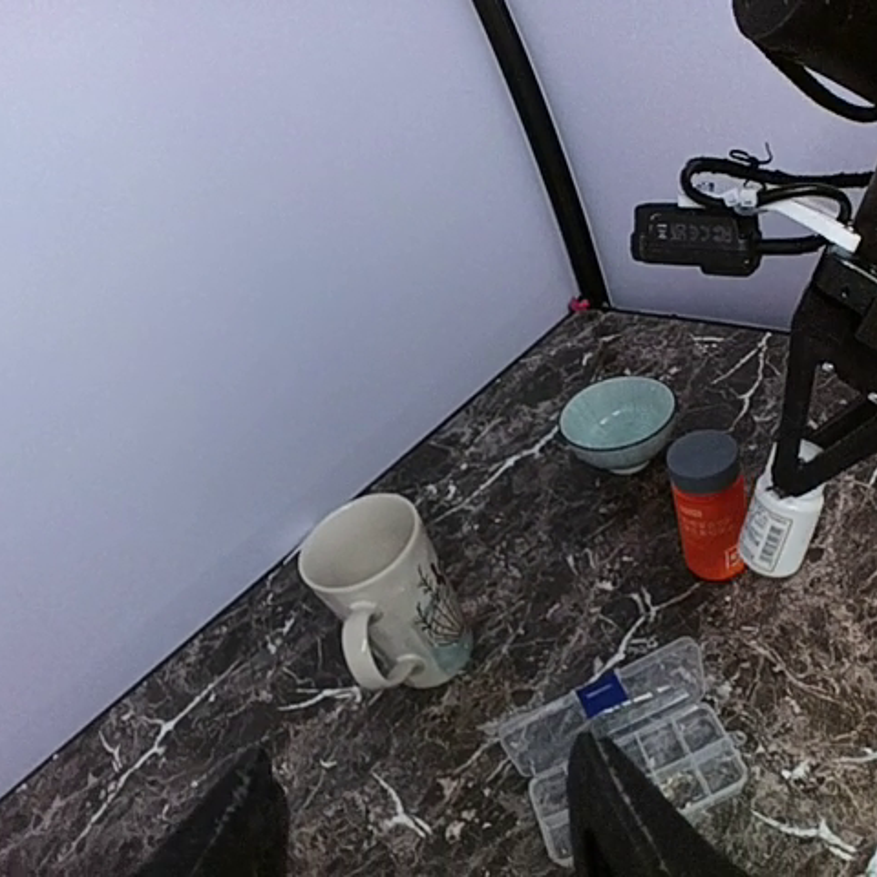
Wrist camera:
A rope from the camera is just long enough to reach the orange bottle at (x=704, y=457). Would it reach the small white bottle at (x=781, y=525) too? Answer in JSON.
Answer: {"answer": "yes"}
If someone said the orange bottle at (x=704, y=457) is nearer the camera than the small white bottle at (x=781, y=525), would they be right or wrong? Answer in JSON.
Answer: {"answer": "wrong"}
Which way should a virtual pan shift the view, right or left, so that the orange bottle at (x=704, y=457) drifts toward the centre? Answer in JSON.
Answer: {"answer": "right"}
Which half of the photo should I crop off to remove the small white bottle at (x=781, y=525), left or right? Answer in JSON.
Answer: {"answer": "right"}
